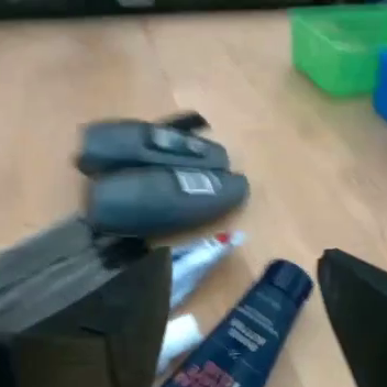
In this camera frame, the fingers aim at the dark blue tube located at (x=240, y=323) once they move down.
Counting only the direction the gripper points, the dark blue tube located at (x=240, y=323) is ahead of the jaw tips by 5 cm.
